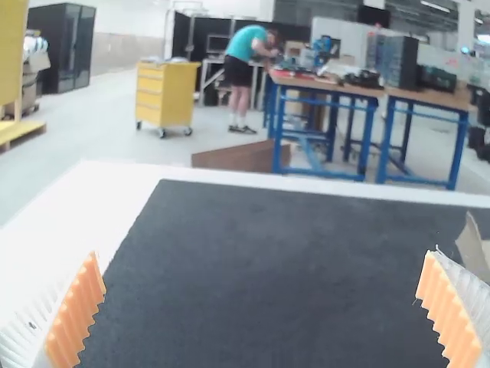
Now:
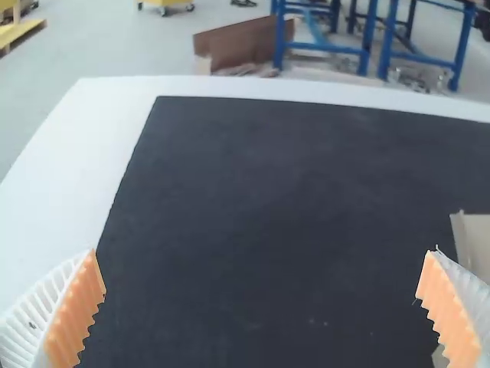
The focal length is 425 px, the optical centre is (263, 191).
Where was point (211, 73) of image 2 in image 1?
hidden
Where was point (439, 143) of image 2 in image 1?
[437, 224]
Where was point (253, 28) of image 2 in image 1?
[250, 151]
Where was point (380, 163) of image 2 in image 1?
[380, 239]
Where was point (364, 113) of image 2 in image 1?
[362, 202]
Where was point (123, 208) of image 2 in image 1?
[123, 259]
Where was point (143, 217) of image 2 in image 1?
[143, 268]
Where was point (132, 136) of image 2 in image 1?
[135, 206]
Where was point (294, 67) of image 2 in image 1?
hidden
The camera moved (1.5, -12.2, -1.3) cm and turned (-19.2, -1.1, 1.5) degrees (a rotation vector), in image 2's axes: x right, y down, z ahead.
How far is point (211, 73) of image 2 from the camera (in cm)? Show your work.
Match in image 1: hidden, so can't triangulate
Estimated depth ≈ 274.7 cm
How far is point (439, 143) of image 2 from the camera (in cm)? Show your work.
Match in image 1: (437, 224)
Lens distortion: too large to triangulate
Estimated depth ≈ 85.4 cm
